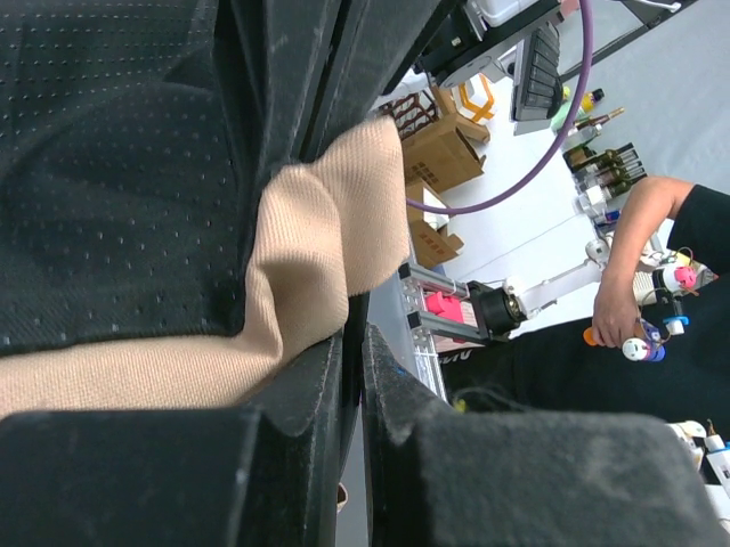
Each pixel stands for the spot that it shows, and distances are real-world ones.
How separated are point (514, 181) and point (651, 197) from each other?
1.46 m

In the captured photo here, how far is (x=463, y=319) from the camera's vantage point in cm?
105.2

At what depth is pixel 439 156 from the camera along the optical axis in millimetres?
2317

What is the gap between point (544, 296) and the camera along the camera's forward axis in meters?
1.04

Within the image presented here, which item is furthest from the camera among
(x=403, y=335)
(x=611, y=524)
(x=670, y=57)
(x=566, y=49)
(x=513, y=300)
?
(x=566, y=49)

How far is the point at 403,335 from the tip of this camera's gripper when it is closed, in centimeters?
71.4

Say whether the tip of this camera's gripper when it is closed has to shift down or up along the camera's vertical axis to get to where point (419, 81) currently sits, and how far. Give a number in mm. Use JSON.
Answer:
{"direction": "up", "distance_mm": 208}

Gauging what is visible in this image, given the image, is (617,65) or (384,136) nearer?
(384,136)

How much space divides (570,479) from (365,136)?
0.09 metres

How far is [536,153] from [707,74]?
2.857ft

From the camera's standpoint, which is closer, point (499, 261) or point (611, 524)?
point (611, 524)

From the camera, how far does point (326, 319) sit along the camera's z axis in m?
0.12

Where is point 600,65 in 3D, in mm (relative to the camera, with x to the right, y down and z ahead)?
(1369, -1188, 2475)

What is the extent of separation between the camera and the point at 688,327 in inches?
34.81

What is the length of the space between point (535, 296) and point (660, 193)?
0.34m

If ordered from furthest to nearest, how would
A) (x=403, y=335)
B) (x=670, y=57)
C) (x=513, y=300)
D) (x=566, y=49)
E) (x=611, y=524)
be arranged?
(x=566, y=49) > (x=670, y=57) > (x=513, y=300) > (x=403, y=335) > (x=611, y=524)

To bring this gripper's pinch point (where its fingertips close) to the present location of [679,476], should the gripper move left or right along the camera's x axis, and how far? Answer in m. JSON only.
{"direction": "right", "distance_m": 0.024}

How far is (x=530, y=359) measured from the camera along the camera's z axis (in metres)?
1.07

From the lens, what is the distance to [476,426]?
3.3cm

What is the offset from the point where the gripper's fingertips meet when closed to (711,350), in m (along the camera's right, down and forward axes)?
(0.683, 0.122, 0.699)

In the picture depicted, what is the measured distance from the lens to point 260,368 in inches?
4.45

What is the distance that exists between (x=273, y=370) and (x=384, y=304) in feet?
2.41

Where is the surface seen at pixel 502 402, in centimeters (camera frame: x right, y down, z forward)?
(36.3, 31.0, 110.5)

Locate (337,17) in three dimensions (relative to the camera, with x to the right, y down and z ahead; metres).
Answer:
(-0.004, -0.054, 0.093)

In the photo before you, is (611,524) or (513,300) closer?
(611,524)

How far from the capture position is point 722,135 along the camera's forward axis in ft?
6.80

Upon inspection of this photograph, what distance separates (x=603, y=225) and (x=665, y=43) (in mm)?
1093
